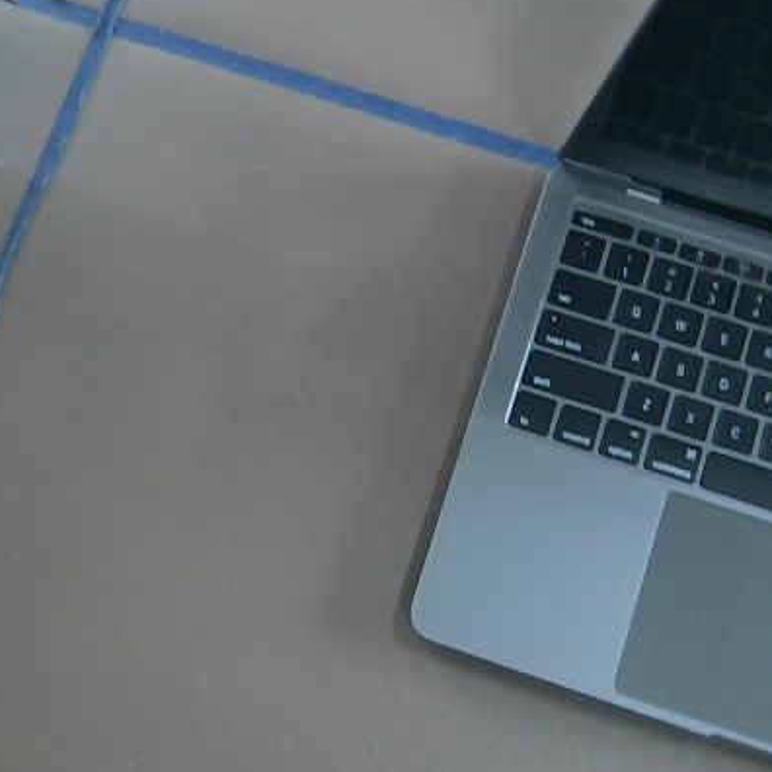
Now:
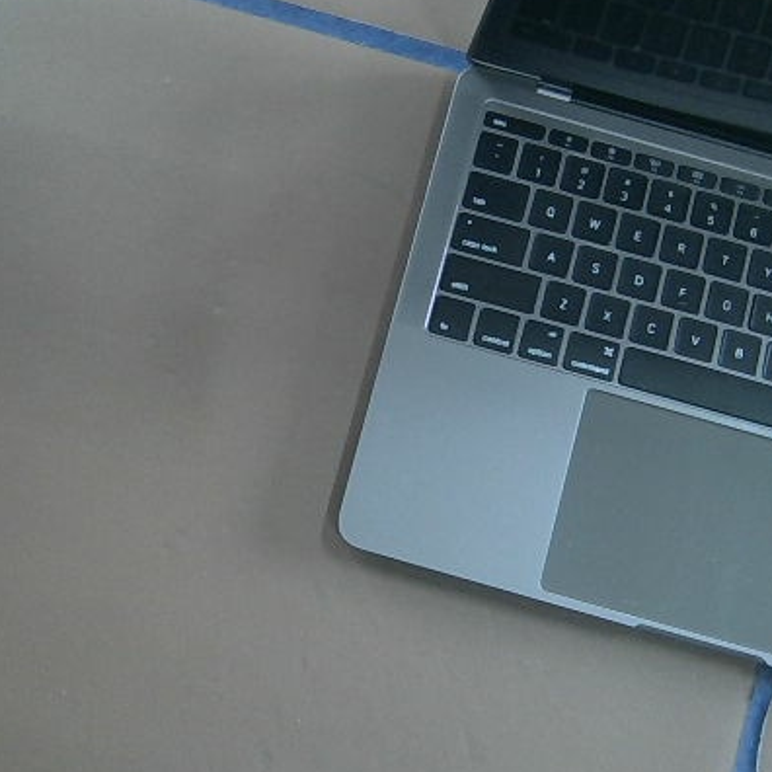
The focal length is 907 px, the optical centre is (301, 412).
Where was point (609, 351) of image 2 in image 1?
[691, 454]
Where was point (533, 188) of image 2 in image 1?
[619, 287]
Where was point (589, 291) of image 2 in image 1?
[673, 392]
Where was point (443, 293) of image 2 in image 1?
[525, 388]
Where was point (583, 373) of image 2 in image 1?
[665, 474]
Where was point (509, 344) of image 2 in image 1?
[590, 441]
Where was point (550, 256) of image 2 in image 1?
[634, 356]
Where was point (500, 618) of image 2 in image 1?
[570, 720]
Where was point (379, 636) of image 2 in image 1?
[447, 730]
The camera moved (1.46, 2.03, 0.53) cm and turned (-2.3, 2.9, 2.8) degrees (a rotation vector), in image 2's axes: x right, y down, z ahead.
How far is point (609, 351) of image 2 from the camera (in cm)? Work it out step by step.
In image 1: (691, 454)
Lens distortion: small
Corrected for the turn = (691, 454) rotated by (2.3, -2.9, -2.8) degrees = (638, 399)
Shift in y = 399 - 351 = 48 px
Pixels from centre = 399 - 412 = -13 px
Depth = (focal length · move down - pixels from centre · move ahead) / shift = (907 · 2.03 - (-13) · 0.53) / 48 = (1841.21 - (-6.89)) / 48 = 1848.1 / 48 = 38.5 cm
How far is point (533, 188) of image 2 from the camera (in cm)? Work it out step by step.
In image 1: (619, 287)
Lens distortion: small
Corrected for the turn = (619, 287) rotated by (2.3, -2.9, -2.8) degrees = (563, 238)
Shift in y = 238 - 188 = 50 px
Pixels from centre = 238 - 412 = -174 px
Depth = (focal length · move down - pixels from centre · move ahead) / shift = (907 · 2.03 - (-174) · 0.53) / 50 = (1841.21 - (-92.22)) / 50 = 1933.43 / 50 = 38.7 cm
